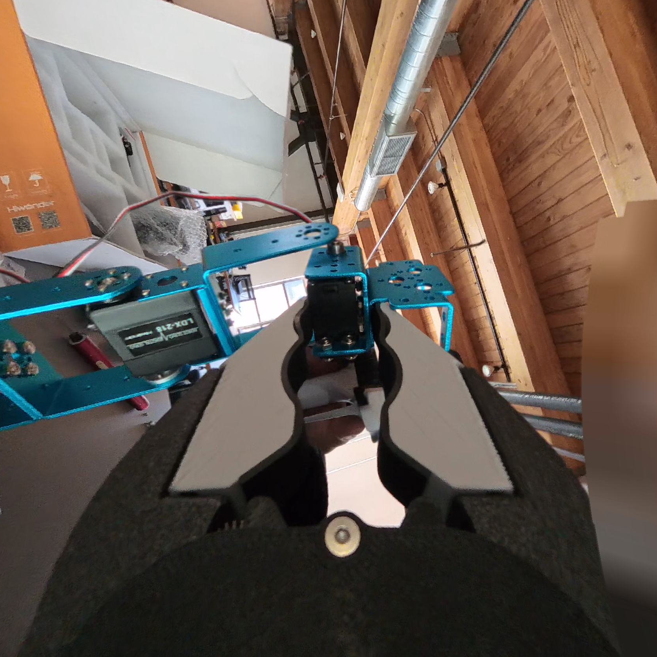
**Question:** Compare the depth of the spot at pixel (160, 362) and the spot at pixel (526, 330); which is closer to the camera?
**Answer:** spot at pixel (160, 362)

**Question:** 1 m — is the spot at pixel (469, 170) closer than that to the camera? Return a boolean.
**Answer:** False

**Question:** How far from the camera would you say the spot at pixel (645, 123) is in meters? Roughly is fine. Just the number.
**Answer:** 1.4

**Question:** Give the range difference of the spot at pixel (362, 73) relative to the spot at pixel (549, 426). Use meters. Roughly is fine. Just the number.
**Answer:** 2.4

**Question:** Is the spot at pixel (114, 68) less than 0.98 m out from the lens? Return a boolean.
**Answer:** True

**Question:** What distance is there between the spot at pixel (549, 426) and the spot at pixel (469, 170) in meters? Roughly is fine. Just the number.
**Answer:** 2.1

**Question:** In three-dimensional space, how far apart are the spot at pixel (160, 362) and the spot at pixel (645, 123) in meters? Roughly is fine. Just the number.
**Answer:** 2.3

